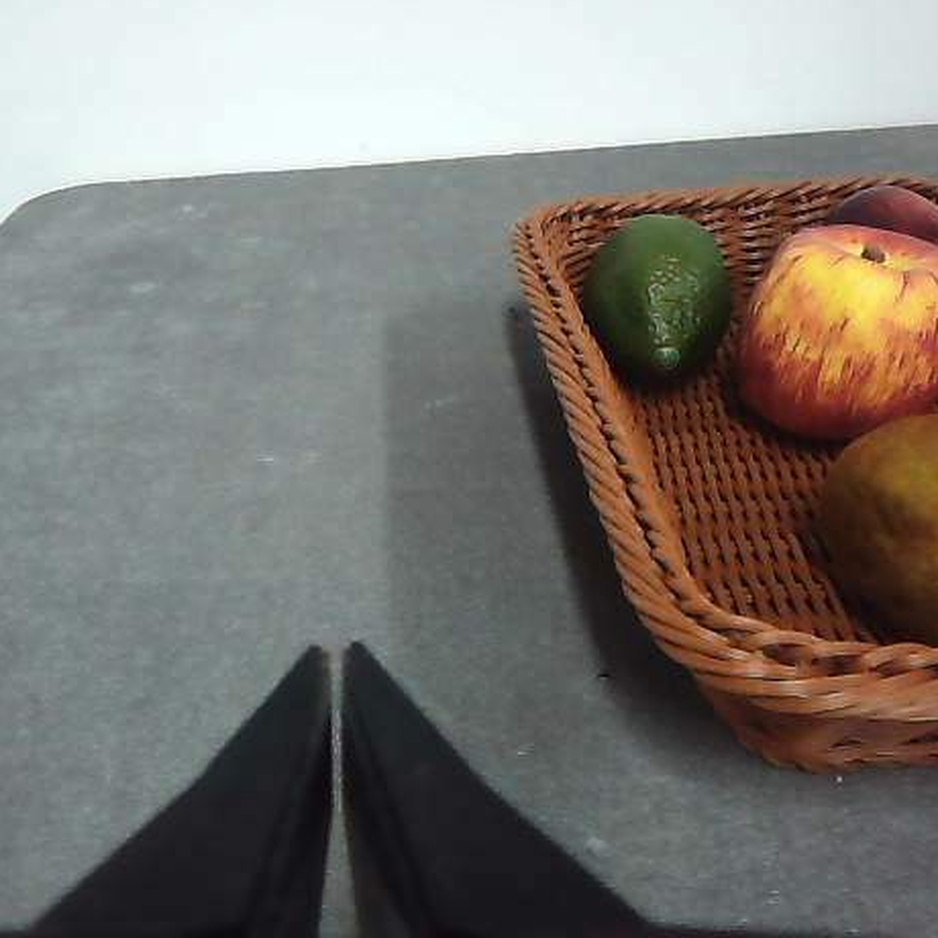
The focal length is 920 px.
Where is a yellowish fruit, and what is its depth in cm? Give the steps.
Location: (908, 527)
Edge pixels: (894, 421), (894, 629)
Size in pixels = 629 - 421 = 208 px
True size ≈ 5.8 cm
Distance from the camera = focal length * true size / size in pixels = 920 * 5.8 / 208 = 25.7 cm
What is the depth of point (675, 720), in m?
0.252
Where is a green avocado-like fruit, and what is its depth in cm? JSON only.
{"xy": [655, 294], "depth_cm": 34.8}
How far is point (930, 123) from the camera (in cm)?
68.5
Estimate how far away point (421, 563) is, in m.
0.314
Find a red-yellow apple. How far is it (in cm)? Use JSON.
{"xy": [855, 327], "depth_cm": 29.5}
